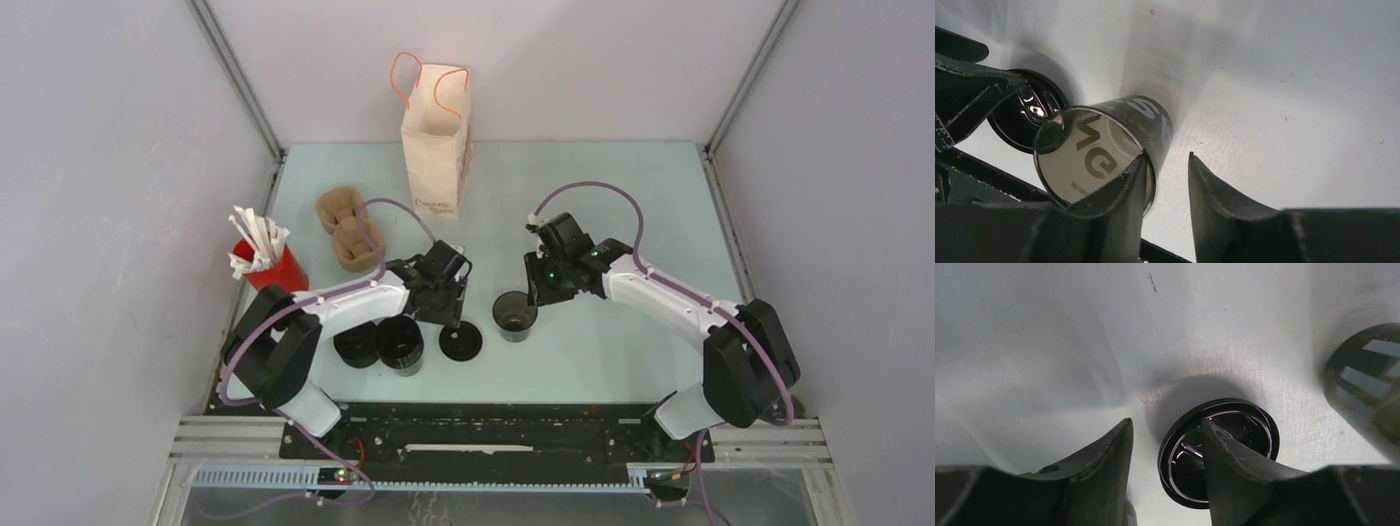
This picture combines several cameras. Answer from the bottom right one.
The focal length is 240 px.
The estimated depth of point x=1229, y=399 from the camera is 0.16 meters.
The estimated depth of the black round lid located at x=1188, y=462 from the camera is 0.17 meters.
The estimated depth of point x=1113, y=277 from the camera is 0.13 meters.
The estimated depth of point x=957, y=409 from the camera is 0.15 meters.
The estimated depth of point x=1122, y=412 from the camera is 0.17 meters.
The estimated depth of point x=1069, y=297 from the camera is 0.13 meters.
